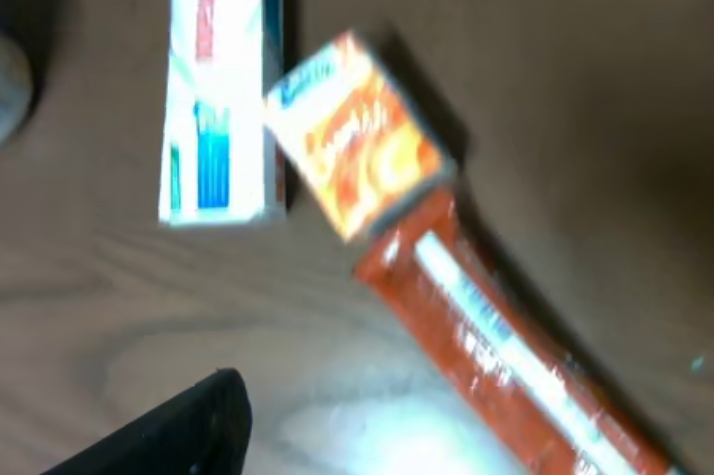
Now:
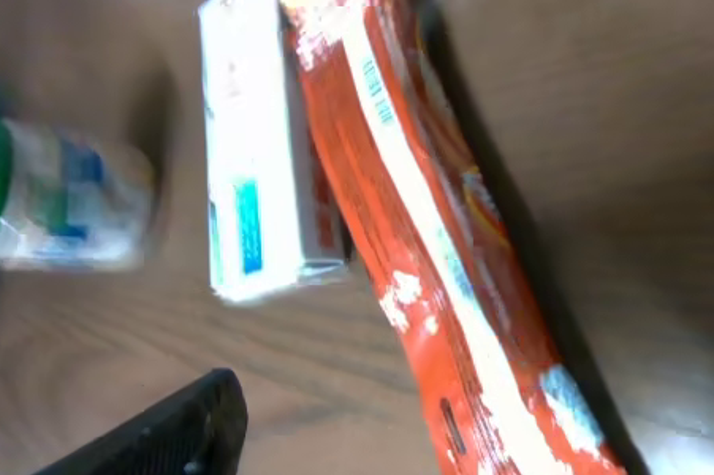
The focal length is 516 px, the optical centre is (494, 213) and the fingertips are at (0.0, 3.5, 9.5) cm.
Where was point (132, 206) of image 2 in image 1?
[8, 104]
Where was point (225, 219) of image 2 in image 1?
[187, 161]
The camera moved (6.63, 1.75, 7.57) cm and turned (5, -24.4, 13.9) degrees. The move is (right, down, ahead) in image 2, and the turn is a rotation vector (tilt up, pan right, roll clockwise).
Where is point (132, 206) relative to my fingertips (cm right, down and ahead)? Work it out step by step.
In image 1: (8, 104)
Lens distortion: small
Without the rotation = (8, 104) rotated by (-5, 24.4, -13.9) degrees = (314, 239)
Shift in x = 314 - 132 = 182 px
Pixels from centre = 314 - 494 = -180 px
Depth = (focal length * move right - pixels from centre * move ahead) / shift = (516 * 6.63 - (-180) * 7.57) / 182 = (3421.08 - (-1362.6)) / 182 = 4783.68 / 182 = 26.3 cm
Right of the camera ≈ -18.7 cm
Down from the camera ≈ -0.3 cm
From the fingertips = (right, down, depth) - fingertips = (-18.7, -0.3, 26.3) - (0.0, 3.5, 9.5) = (-18.7, -3.8, 16.8) cm
Between the fingers? no
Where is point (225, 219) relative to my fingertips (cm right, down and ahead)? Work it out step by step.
In image 1: (187, 161)
Lens distortion: small
Without the rotation = (187, 161) rotated by (-5, 24.4, -13.9) degrees = (437, 251)
Shift in x = 437 - 225 = 212 px
Pixels from centre = 437 - 494 = -57 px
Depth = (focal length * move right - pixels from centre * move ahead) / shift = (516 * 6.63 - (-57) * 7.57) / 212 = (3421.08 - (-431.49)) / 212 = 3852.57 / 212 = 18.2 cm
Right of the camera = (x - centre x) * depth / focal length = (225 - 494) * 18.2 / 516 = -9.5 cm
Down from the camera = (y - centre y) * depth / focal length = (219 - 213) * 18.2 / 516 = 0.2 cm
From the fingertips = (right, down, depth) - fingertips = (-9.5, 0.2, 18.2) - (0.0, 3.5, 9.5) = (-9.5, -3.3, 8.7) cm
Between the fingers? no
